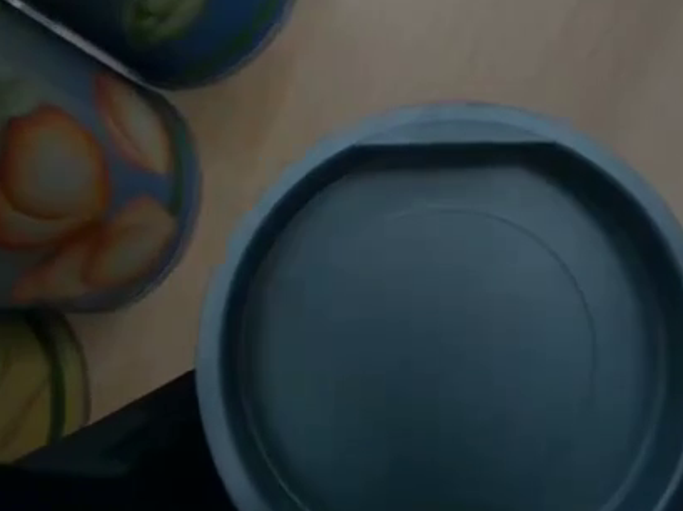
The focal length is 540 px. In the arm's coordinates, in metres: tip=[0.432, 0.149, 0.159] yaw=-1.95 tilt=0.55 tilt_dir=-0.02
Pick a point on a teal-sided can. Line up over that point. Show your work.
Teal-sided can: at (179, 22)
Spot straight below the gripper: (439, 370)
Gap right in the picture ~ -0.057 m
Gap up in the picture ~ 0.078 m
Picture right, in the arm's axes = (cos(yaw), sin(yaw)) = (cos(-1.95), sin(-1.95)) = (-0.370, -0.929)
Picture up, in the arm's axes = (-sin(yaw), cos(yaw)) = (0.929, -0.370)
Move = gap right * picture right + gap up * picture up = -0.057 * (-0.370, -0.929) + 0.078 * (0.929, -0.370) = (0.094, 0.024) m
New position = tip + move = (0.432, 0.149) + (0.094, 0.024) = (0.526, 0.173) m
Length of the move = sqrt(0.094**2 + 0.024**2) = 0.097 m
Already lined up (within 0.02 m)? 0.097 >= 0.02, so no
